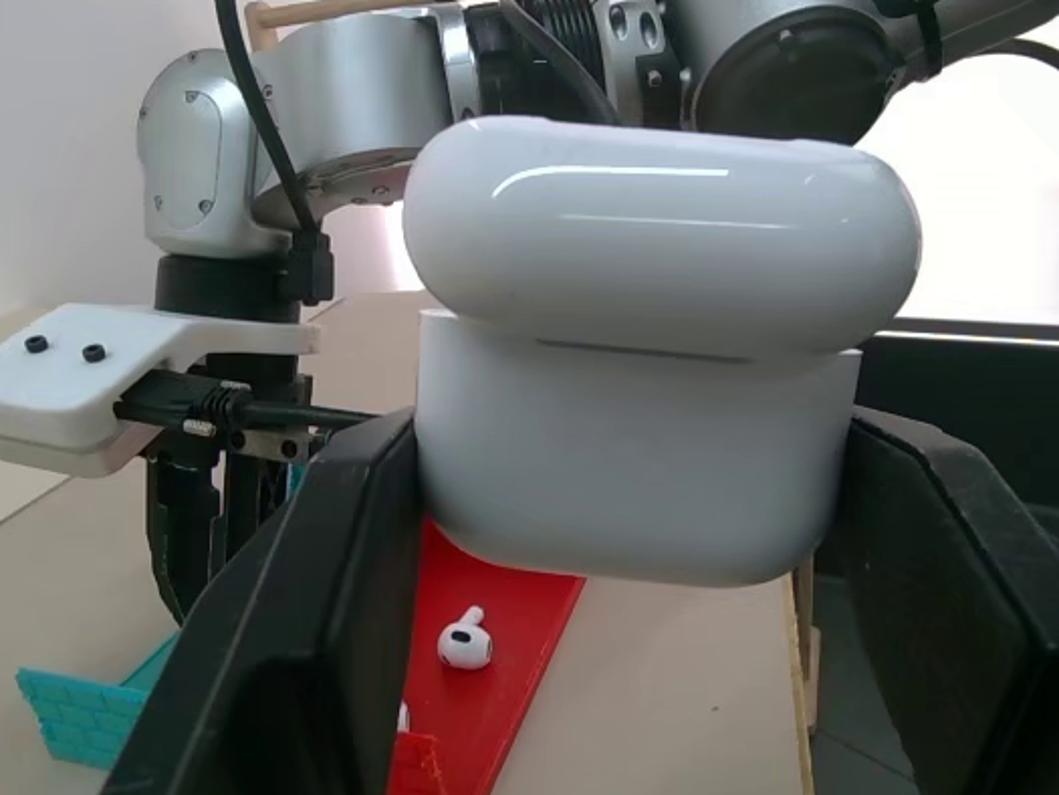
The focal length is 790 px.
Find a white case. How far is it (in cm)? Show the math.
Pixel: (648, 360)
Edges: (631, 578), (670, 131)
Apparent size = √((670 − 631)² + (578 − 131)²) = 449 px
True size ≈ 4.9 cm
Depth = focal length × true size / apparent size = 790 × 4.9 / 449 = 8.6 cm
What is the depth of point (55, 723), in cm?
24.0
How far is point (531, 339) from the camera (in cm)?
8.5
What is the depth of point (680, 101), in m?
0.253
